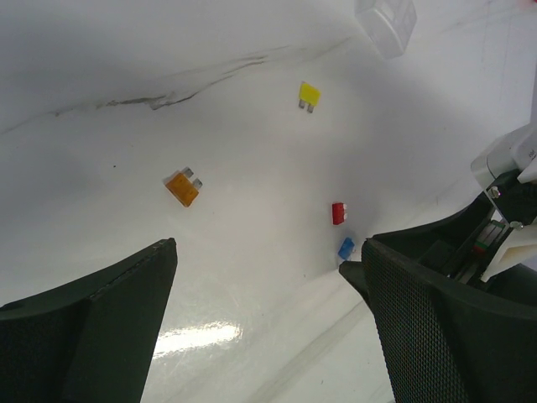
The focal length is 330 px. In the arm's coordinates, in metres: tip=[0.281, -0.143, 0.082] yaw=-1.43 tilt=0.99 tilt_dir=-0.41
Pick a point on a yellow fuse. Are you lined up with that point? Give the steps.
Yellow fuse: at (308, 96)
Going straight down, the gripper lands at: (183, 223)
Offset right in the picture ≈ 0.108 m
Offset up in the picture ≈ 0.094 m
Picture right, in the arm's axes = (cos(yaw), sin(yaw)) = (cos(-1.43), sin(-1.43)) = (0.140, -0.990)
Picture up, in the arm's axes = (-sin(yaw), cos(yaw)) = (0.990, 0.140)
Move = offset right · picture right + offset up · picture up = 0.108 · (0.140, -0.990) + 0.094 · (0.990, 0.140) = (0.108, -0.094) m
New position = tip + move = (0.281, -0.143) + (0.108, -0.094) = (0.389, -0.237) m
Distance to move = √(0.108² + (-0.094)²) = 0.143 m
Lined up (within 0.02 m)? 0.143 ≥ 0.02, so no
